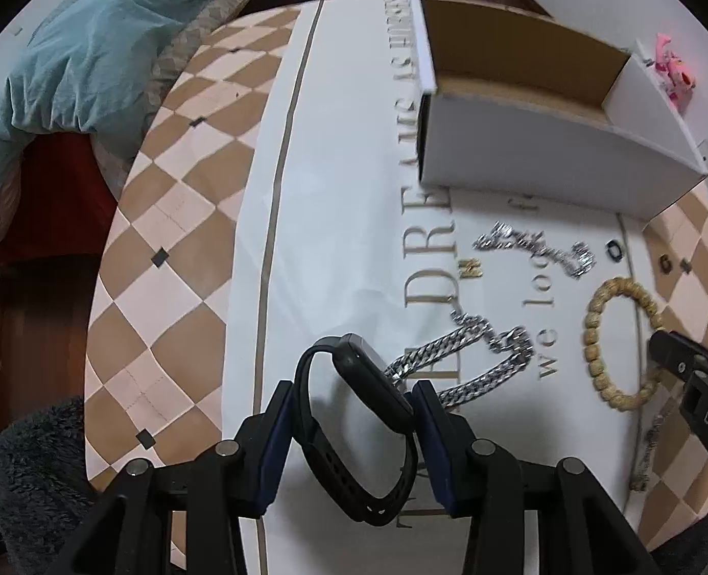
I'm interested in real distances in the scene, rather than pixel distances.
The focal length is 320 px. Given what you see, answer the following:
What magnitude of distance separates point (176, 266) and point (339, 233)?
10.5cm

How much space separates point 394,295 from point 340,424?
6.8 centimetres

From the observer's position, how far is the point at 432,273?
6.11 inches

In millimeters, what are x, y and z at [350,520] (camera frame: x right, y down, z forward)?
(-2, 117, 126)

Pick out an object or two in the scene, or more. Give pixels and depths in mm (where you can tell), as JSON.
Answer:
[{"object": "white printed runner", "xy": [330, 214], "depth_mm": 171}, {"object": "black smartwatch", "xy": [361, 418], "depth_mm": 140}, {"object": "heavy silver chain", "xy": [463, 362]}]

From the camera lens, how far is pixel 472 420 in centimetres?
13.4

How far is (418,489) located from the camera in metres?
0.127

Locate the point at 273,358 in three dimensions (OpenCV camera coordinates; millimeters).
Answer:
(-41, 36, 152)

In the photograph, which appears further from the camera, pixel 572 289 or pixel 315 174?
pixel 315 174

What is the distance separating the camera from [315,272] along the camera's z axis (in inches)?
6.39

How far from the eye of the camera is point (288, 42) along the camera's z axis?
0.760 feet

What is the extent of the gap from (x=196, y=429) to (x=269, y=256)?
0.351ft

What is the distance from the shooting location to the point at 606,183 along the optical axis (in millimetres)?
128

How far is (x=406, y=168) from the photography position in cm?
17.4

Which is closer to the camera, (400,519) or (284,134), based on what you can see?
(400,519)

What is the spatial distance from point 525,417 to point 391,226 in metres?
0.122

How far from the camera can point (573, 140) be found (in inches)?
4.20

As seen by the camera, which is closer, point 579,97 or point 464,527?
point 464,527
